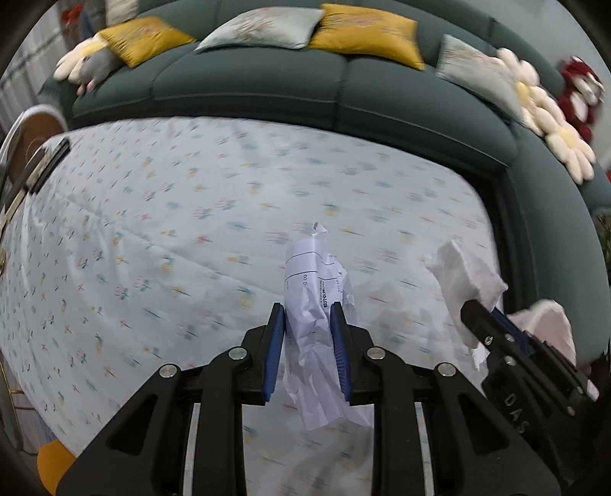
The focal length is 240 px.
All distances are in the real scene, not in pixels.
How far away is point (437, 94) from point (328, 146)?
1.927 feet

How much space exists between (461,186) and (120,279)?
50.4 cm

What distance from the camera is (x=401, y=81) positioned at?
0.57m

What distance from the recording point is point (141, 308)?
0.20 meters

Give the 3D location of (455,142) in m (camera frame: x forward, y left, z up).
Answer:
(0.611, -0.498, 0.354)

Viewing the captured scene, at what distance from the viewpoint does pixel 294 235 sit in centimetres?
25.2

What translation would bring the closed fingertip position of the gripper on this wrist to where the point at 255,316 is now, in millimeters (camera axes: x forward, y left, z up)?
(81, 47, -29)

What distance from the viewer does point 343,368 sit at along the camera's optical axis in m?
0.07

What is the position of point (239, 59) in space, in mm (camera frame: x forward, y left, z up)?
(574, 224, 632)

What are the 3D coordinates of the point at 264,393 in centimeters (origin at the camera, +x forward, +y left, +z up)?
(6.4, 1.3, -4.6)

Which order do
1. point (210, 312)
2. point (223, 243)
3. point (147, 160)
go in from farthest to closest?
1. point (147, 160)
2. point (223, 243)
3. point (210, 312)

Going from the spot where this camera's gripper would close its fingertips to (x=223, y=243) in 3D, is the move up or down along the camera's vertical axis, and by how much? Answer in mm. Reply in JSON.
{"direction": "up", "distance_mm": 40}

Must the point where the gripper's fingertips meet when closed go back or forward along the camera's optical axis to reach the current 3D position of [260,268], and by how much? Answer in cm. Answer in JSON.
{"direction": "forward", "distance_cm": 10.2}

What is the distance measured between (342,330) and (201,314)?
167 millimetres

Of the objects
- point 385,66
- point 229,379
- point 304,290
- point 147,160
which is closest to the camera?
point 229,379

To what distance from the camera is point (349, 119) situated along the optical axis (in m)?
0.66

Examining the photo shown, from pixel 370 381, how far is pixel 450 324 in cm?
21.1

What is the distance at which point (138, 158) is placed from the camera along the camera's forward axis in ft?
0.96

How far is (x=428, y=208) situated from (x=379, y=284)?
13.9 centimetres

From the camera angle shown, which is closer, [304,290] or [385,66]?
[304,290]

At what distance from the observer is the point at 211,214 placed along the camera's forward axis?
0.26m

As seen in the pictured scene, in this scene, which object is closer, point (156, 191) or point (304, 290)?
point (304, 290)

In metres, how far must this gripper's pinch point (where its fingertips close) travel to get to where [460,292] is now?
0.11

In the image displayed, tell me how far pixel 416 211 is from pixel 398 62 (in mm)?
735

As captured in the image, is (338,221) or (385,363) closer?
(385,363)

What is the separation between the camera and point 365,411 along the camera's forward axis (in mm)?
124

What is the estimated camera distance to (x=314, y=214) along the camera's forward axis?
0.27 meters
